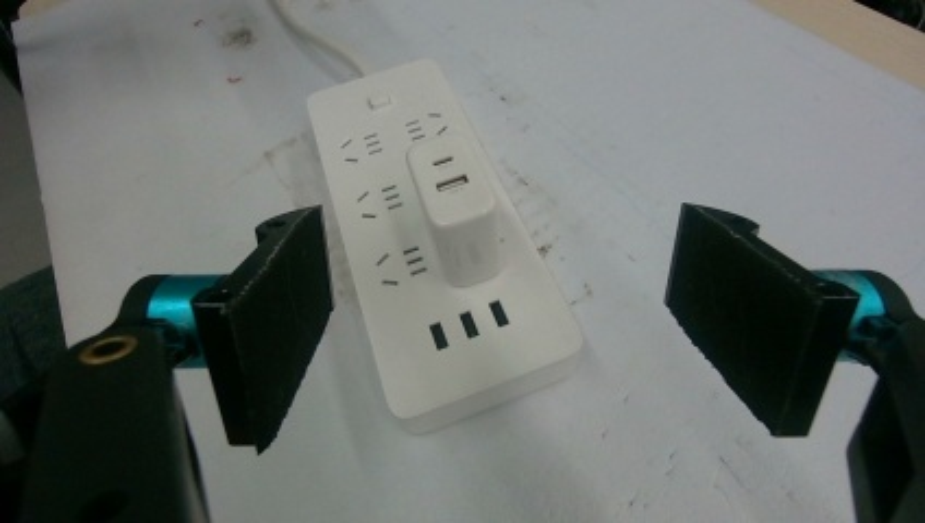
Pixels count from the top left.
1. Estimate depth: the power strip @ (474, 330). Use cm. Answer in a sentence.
Measured from the camera, the power strip @ (474, 330) is 20.4cm away.
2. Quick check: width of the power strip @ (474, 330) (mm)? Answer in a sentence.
To grasp the power strip @ (474, 330), the gripper must open about 82mm.
